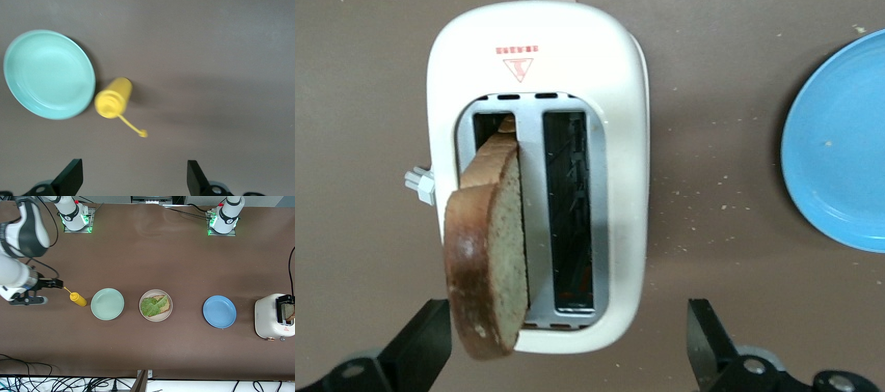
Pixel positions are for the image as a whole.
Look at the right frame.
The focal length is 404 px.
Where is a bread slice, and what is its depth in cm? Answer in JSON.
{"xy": [489, 256], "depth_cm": 18.3}
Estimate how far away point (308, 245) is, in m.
0.449
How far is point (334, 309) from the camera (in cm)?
46.5
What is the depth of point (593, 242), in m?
0.240
